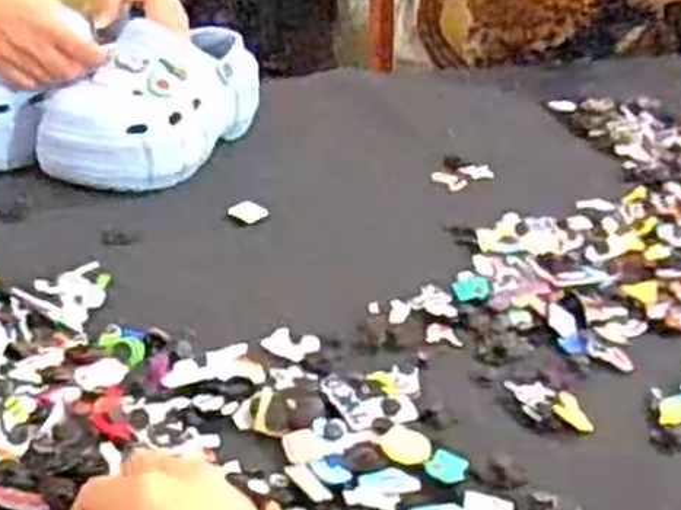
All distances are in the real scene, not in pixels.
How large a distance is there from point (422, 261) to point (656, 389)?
0.19 meters

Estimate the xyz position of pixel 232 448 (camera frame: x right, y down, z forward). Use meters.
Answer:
(-0.059, 0.105, 0.583)

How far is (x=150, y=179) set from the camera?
2.765 feet

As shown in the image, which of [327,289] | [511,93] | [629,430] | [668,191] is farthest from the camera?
[511,93]

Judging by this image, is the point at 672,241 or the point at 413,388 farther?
the point at 672,241

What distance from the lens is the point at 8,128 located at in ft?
2.75

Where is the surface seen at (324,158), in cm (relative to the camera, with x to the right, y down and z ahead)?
(-1.5, -8.7, 95.9)

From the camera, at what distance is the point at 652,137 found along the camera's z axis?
1060mm

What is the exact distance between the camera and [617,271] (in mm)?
807

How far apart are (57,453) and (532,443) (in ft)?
0.86

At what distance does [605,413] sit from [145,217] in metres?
0.35

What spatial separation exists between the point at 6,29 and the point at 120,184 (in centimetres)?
15.2

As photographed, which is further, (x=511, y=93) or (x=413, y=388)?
(x=511, y=93)

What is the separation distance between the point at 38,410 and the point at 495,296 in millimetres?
332

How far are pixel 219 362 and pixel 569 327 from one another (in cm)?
23.8

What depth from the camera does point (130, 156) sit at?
826 millimetres

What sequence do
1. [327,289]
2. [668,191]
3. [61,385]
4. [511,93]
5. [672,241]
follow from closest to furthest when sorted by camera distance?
[61,385]
[327,289]
[672,241]
[668,191]
[511,93]

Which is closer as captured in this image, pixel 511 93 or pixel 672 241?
pixel 672 241

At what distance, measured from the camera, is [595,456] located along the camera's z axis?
2.051 feet

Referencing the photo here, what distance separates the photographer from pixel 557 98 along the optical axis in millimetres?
1161

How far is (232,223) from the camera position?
815 millimetres

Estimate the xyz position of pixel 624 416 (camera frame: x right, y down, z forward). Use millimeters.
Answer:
(159, 91, 656)

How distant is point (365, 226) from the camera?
2.759 ft
